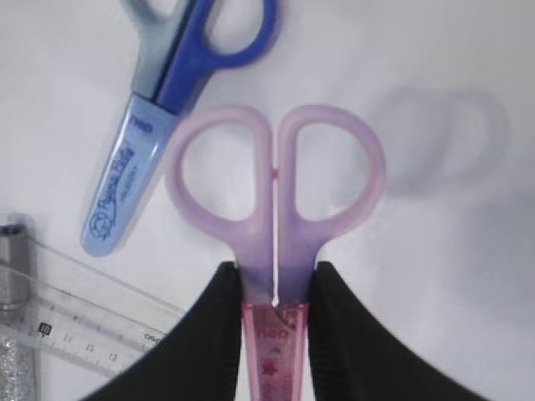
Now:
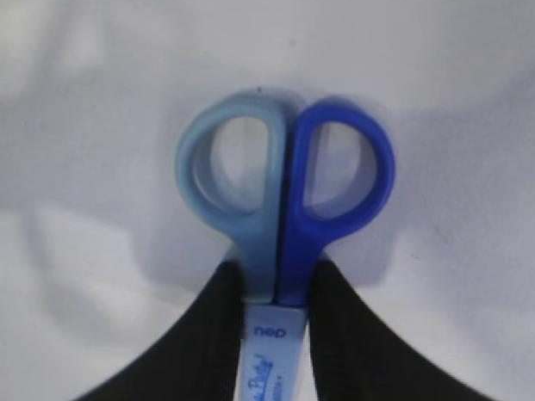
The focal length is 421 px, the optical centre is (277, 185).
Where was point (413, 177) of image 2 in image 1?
[283, 48]
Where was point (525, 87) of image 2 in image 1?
[374, 9]
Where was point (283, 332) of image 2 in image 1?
[150, 129]
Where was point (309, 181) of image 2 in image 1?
[211, 21]
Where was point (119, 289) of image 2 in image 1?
[43, 53]
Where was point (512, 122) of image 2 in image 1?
[359, 32]
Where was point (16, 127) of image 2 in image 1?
out of view
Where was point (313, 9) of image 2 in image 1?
out of view
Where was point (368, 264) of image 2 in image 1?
[232, 107]
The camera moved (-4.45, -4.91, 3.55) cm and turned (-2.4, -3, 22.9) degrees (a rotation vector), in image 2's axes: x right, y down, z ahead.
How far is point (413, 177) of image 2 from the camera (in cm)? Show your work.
Same point in image 1: (283, 48)
Lens distortion: small
Without the rotation = (283, 48) rotated by (2.4, 3, -22.9) degrees = (247, 33)
Disparity in x = 247 - 413 = -166 px
Pixels from centre = 247 - 277 = -30 px
Depth = (focal length * move right - pixels from centre * move ahead) / disparity = (421 * (-4.45) - (-30) * 3.55) / (-166) = (-1873.45 - (-106.5)) / (-166) = -1766.95 / (-166) = 10.6 cm
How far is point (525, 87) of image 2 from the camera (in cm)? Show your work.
Same point in image 1: (374, 9)
Lens distortion: small
Without the rotation = (374, 9) rotated by (2.4, 3, -22.9) degrees = (317, -43)
Disparity in x = 317 - 525 = -208 px
Pixels from centre = 317 - 277 = 40 px
Depth = (focal length * move right - pixels from centre * move ahead) / disparity = (421 * (-4.45) - 40 * 3.55) / (-208) = (-1873.45 - 142) / (-208) = -2015.45 / (-208) = 9.7 cm
